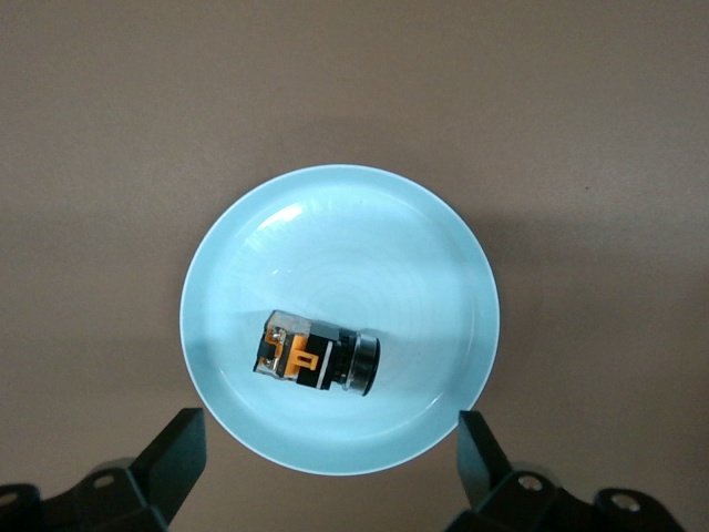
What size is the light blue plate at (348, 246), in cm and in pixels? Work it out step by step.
Actual span ~ 18.6 cm
Edge pixels: (181, 320), (497, 320)
Apparent span = 497 - 181 = 316 px
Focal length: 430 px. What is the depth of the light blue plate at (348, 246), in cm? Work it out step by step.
Distance from the camera = focal length * actual span / apparent span = 430 * 18.6 / 316 = 25.3 cm
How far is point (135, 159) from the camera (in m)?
0.251
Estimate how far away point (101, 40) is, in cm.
24.2
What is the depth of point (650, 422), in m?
0.285
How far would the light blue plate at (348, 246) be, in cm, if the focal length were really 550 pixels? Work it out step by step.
Distance from the camera = focal length * actual span / apparent span = 550 * 18.6 / 316 = 32.4 cm
